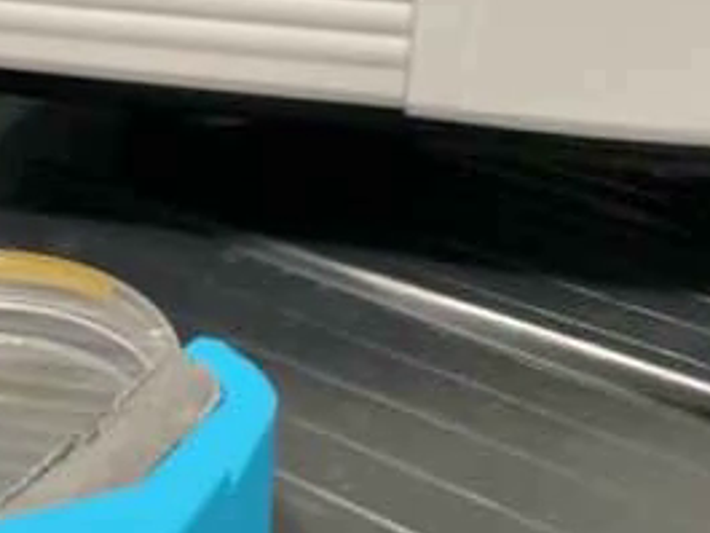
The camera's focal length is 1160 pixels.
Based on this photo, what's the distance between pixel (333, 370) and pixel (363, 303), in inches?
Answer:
0.9 in
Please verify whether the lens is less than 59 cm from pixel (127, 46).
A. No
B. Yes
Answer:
B.
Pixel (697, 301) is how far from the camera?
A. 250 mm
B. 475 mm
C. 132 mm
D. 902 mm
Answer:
A.
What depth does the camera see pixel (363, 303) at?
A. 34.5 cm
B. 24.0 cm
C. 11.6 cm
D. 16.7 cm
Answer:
B.
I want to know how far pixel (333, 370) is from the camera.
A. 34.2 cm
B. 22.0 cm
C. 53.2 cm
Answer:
B.
